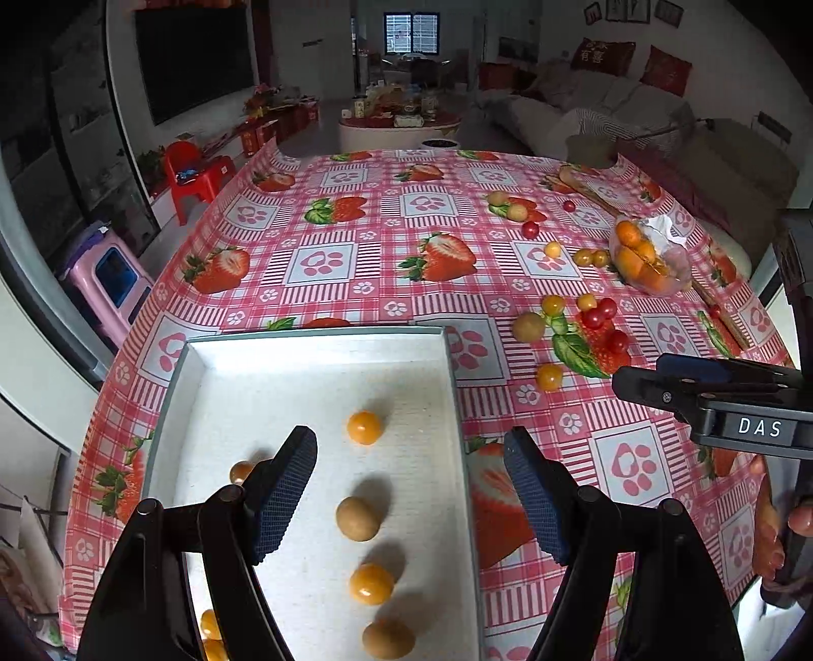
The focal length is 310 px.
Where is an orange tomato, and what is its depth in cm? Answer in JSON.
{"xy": [364, 427], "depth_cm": 18.7}
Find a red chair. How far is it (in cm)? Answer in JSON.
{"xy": [182, 156], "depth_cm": 128.8}
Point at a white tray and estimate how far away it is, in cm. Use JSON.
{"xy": [325, 341], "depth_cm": 21.9}
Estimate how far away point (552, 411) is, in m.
0.22
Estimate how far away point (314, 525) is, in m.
0.16
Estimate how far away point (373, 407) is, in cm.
21.4
